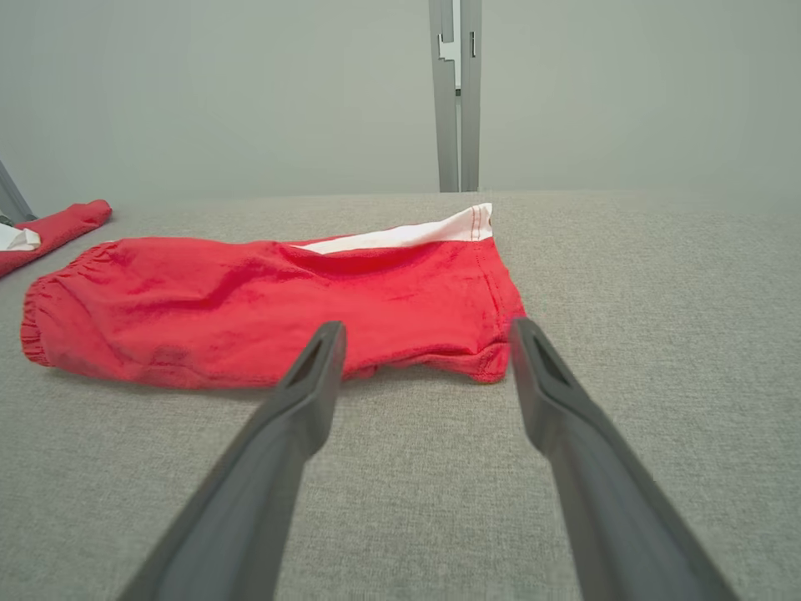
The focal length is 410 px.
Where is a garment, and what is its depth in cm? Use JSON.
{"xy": [169, 311], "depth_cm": 25.7}
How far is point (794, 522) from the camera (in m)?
0.170
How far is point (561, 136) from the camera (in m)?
0.707
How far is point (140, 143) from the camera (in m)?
0.812
